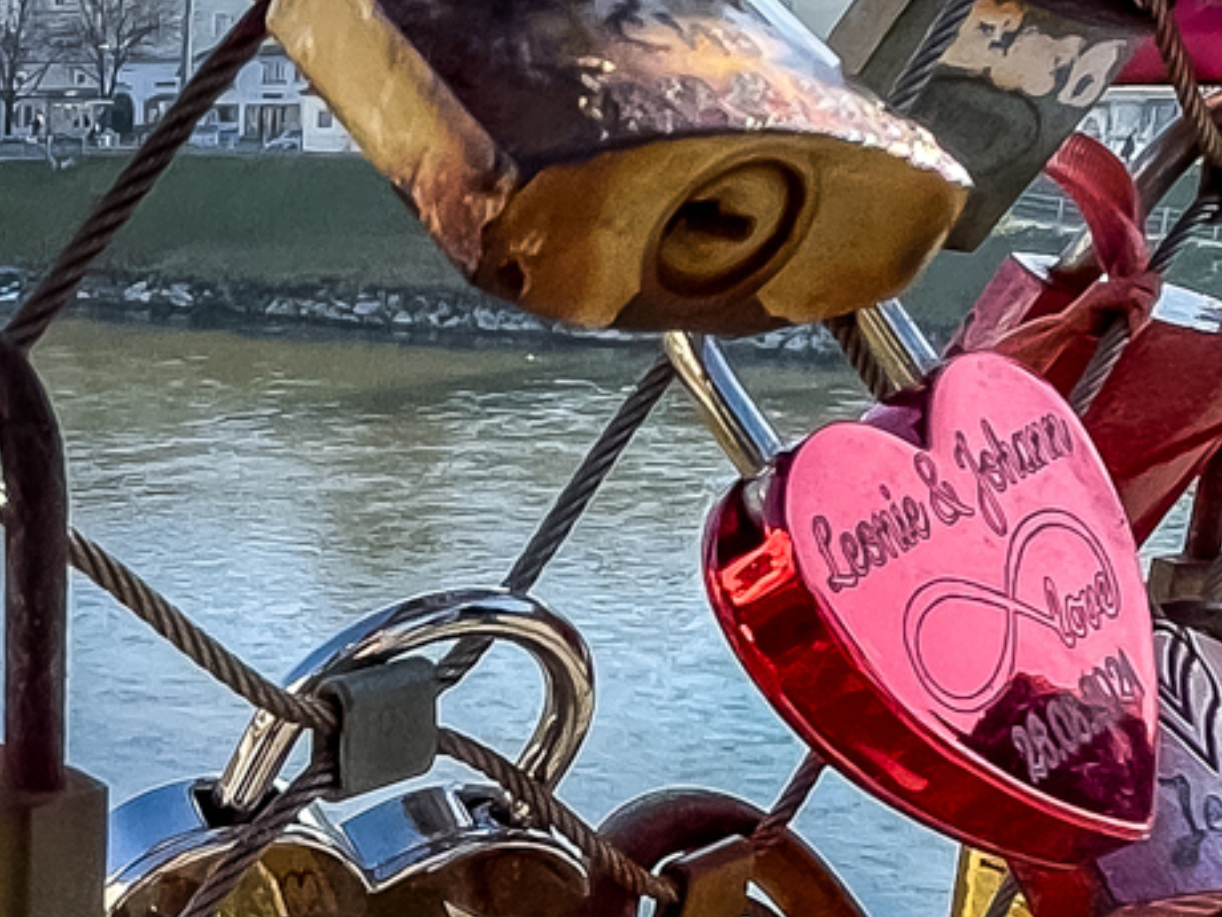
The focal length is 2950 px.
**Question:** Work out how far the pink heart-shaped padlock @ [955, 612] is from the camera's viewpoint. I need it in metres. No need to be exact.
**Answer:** It's about 0.27 metres away.

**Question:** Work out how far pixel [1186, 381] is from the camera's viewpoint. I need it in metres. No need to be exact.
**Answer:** It's about 0.33 metres away.

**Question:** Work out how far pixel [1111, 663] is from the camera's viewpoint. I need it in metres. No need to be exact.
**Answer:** It's about 0.29 metres away.

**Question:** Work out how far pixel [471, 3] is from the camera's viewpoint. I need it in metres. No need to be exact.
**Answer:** It's about 0.21 metres away.

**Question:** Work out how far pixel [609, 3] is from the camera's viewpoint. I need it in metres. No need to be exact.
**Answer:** It's about 0.22 metres away.

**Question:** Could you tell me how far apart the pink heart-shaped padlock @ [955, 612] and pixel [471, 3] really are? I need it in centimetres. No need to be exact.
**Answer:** About 8 centimetres apart.

